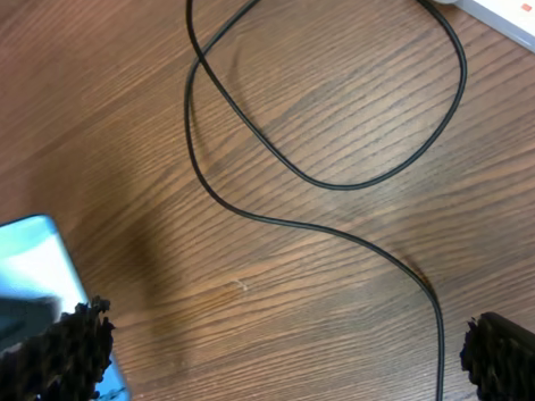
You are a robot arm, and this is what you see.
(1) Quick one: fingertip distance to the phone?
(A) 12.3 cm (B) 44.4 cm (C) 84.2 cm (D) 23.4 cm
Solution: D
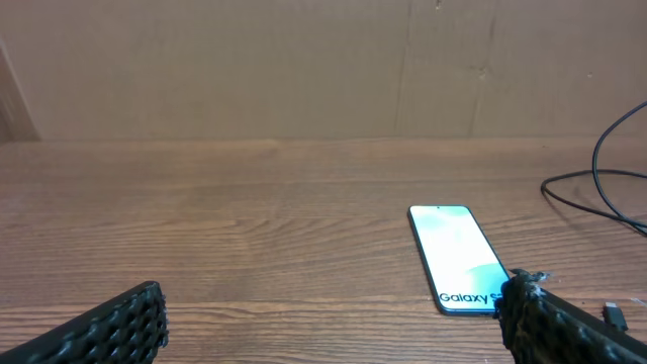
(2) Quick one: fingertip distance to the phone?
(A) 57.8 cm (B) 39.0 cm (C) 17.8 cm (D) 26.4 cm
Solution: D
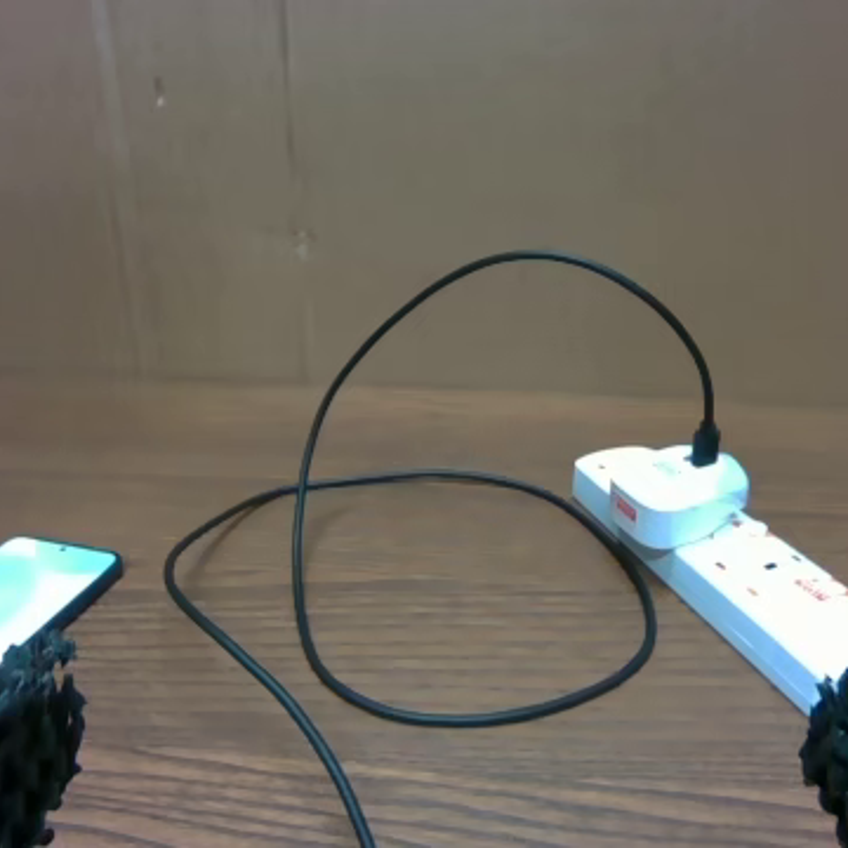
(3) Quick one: fingertip distance to the phone?
(A) 330.1 cm (B) 77.0 cm (C) 37.2 cm (D) 159.5 cm
Solution: C
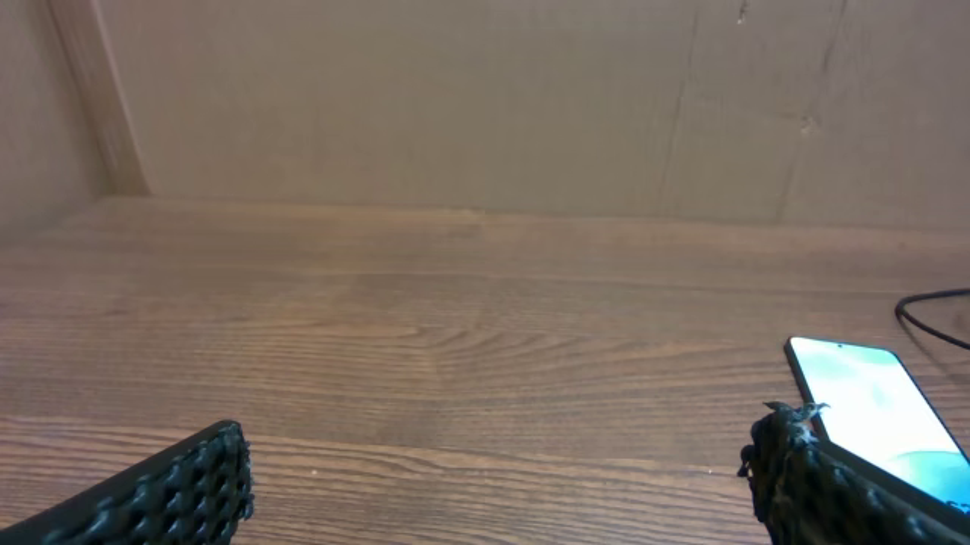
(4) Quick one: fingertip distance to the phone?
(A) 50.5 cm (B) 34.0 cm
Solution: B
